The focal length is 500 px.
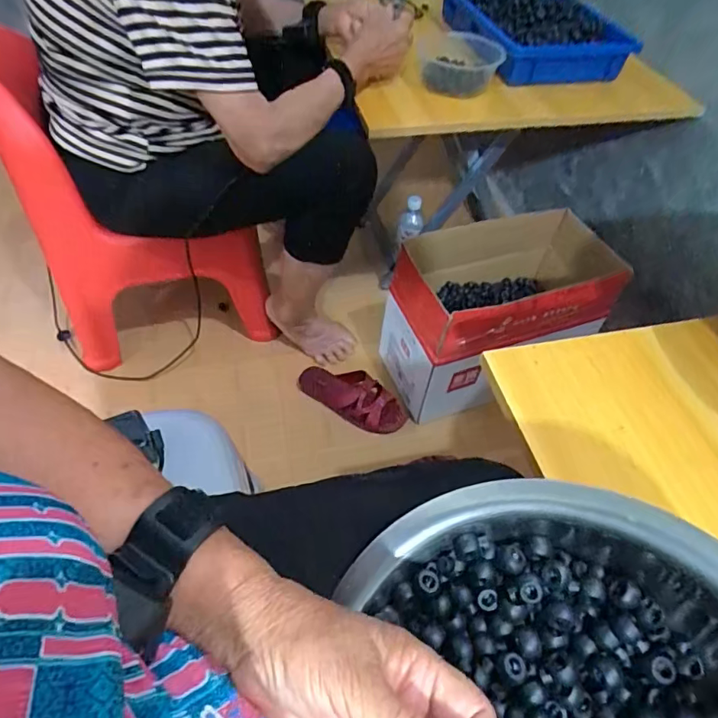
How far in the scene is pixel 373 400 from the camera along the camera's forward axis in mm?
1005

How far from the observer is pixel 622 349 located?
489 millimetres

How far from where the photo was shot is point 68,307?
1008 mm

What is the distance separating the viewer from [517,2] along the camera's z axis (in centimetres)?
105.5

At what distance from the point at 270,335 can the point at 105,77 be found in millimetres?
589

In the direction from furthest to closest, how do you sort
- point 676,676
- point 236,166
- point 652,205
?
point 652,205 → point 236,166 → point 676,676

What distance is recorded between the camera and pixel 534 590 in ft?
1.025

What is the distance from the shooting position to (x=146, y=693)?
19.6 cm

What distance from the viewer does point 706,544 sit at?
0.265m

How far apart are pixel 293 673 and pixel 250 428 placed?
2.712 ft

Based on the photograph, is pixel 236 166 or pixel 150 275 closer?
pixel 236 166

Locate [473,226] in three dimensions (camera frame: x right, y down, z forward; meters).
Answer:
(0.220, -0.256, 0.959)

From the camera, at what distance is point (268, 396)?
1038 mm

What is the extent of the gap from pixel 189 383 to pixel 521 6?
1071 mm

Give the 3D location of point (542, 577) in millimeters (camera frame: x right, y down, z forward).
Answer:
(117, 140, 318)

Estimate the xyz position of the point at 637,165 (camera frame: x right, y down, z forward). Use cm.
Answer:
(60.6, -42.1, 108.2)

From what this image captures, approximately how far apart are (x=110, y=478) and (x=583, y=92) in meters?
0.972

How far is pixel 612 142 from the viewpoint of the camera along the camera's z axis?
112.5cm

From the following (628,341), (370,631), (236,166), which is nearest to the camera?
(370,631)

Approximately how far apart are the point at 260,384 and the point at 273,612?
815 millimetres

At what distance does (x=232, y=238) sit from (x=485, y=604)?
734 millimetres

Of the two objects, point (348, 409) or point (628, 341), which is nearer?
point (628, 341)

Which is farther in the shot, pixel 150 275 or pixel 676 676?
pixel 150 275
